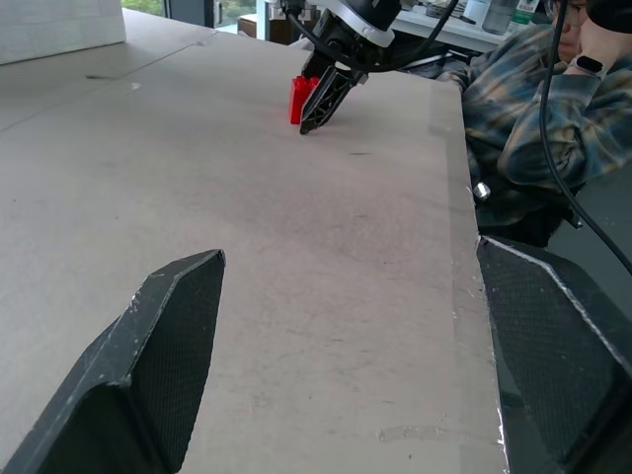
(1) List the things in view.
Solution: Gripper fingers, tabletop, red object, another robot gripper, black cable, person in plaid shirt, wristwatch
(2) checking depth order, the plaid shirt near (523, 118) or the red cube near (299, 98) nearer the camera?
Solution: red cube
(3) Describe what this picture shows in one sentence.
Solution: A wrist camera looks between two dark gripper fingers across a pale tabletop, where another robot gripper is at a red object and a person in a plaid shirt sits beside the table.
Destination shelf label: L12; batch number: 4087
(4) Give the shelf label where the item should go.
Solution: The item should go to shelf L12.
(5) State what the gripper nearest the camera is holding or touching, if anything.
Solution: Nothing; it's empty.
